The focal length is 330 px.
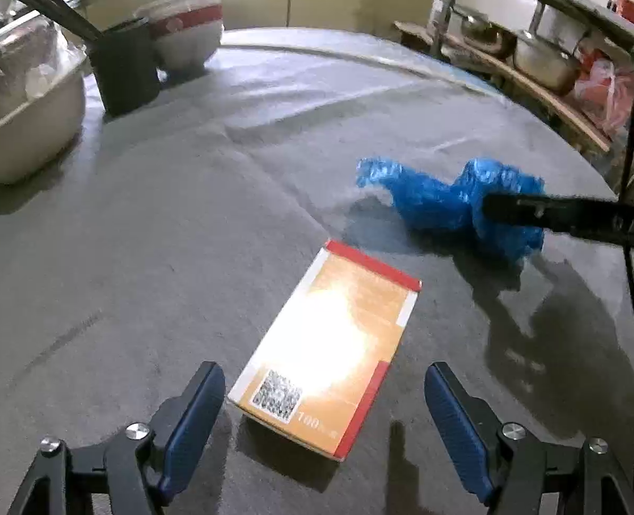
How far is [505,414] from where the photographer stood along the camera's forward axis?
143mm

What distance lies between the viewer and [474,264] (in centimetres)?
20.3

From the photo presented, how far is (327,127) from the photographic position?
0.284 m

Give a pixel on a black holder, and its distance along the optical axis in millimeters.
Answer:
(128, 67), 263 millimeters

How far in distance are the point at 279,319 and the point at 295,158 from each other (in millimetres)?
168

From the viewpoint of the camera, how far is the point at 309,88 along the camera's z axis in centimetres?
33.4

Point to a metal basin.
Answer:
(22, 114)

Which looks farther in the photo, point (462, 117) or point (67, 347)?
point (462, 117)

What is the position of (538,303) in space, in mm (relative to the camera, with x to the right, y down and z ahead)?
(157, 30, 189)

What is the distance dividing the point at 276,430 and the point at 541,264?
0.228m

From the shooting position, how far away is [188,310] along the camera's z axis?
0.167 m

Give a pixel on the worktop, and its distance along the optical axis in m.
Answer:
[111, 247], 0.187 m

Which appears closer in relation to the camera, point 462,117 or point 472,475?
point 472,475

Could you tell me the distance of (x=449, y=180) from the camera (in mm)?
255

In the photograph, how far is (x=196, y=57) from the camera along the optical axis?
1.087 feet

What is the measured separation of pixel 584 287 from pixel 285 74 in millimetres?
396

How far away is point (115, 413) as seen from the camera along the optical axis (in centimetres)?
12.8

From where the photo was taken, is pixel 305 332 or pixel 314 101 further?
pixel 314 101

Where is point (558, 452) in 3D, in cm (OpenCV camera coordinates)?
(6.7, 5.2, 5.8)

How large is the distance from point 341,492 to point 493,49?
40.86 inches
